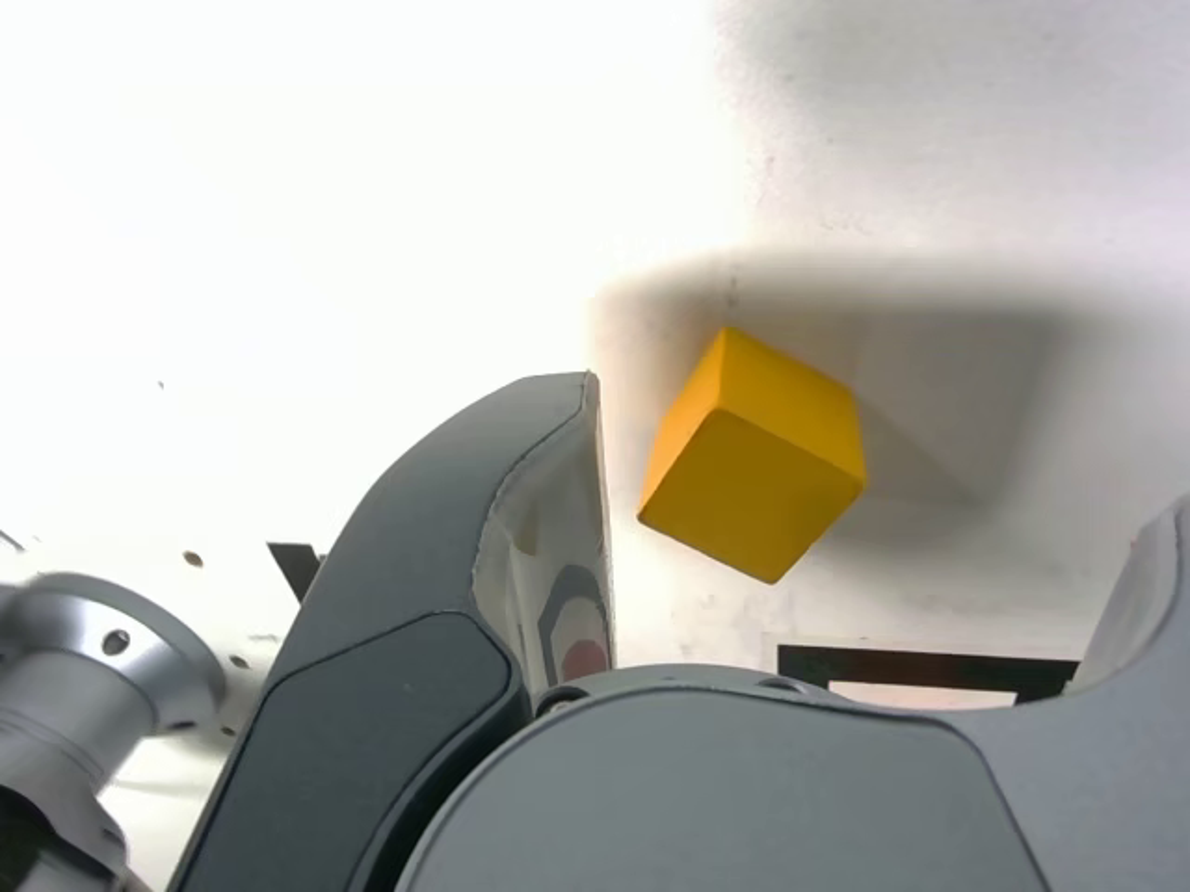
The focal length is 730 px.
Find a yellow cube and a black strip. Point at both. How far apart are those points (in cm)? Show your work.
Yellow cube: at (757, 450), depth: about 16.2 cm
Black strip: at (1034, 679), depth: about 24.0 cm
Gap in the image plane: about 13.5 cm
Depth gap = 24.0 - 16.2 = 7.8 cm
Distance = sqrt(gap in the image plane^2 + depth gap^2) = sqrt(13.5^2 + 7.8^2) = 15.6 cm
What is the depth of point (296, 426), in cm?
24.1
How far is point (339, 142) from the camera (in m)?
0.181
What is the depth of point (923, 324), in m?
0.178
